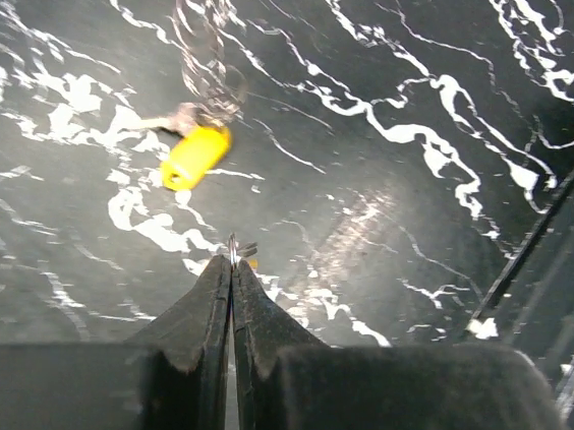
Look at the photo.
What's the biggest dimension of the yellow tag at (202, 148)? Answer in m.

0.050

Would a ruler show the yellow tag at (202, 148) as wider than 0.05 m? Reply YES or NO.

NO

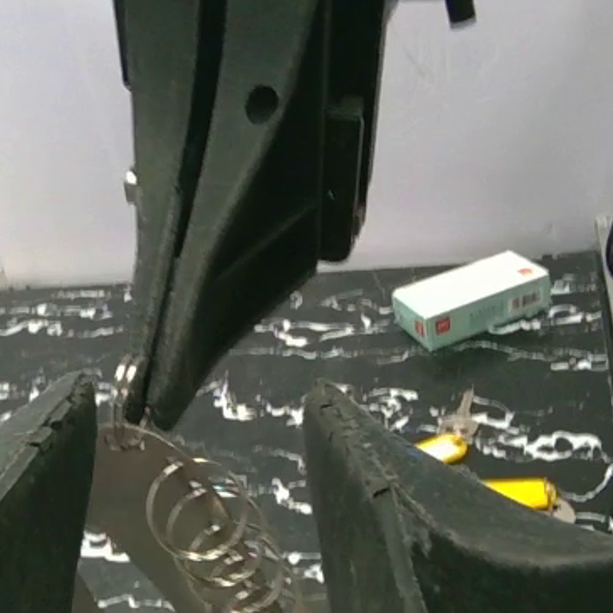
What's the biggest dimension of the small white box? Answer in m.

0.124

